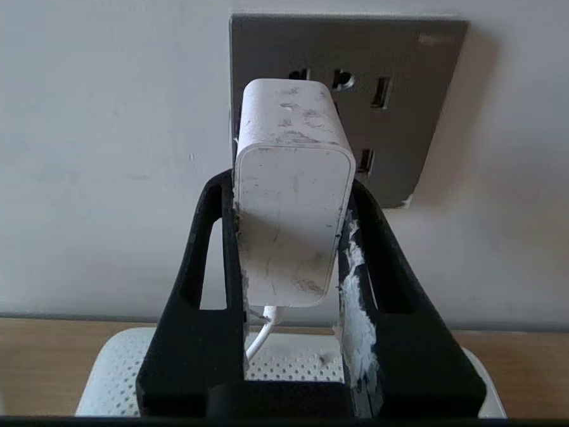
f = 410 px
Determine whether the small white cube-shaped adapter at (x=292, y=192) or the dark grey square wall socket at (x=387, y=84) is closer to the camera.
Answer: The small white cube-shaped adapter.
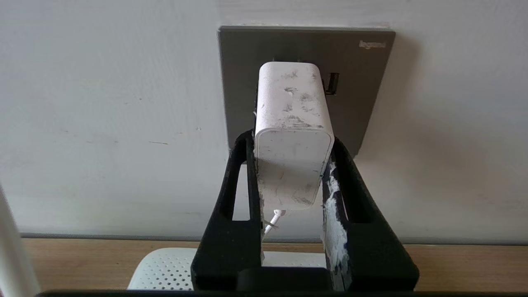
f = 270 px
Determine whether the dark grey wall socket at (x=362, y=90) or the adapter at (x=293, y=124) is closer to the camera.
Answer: The adapter.
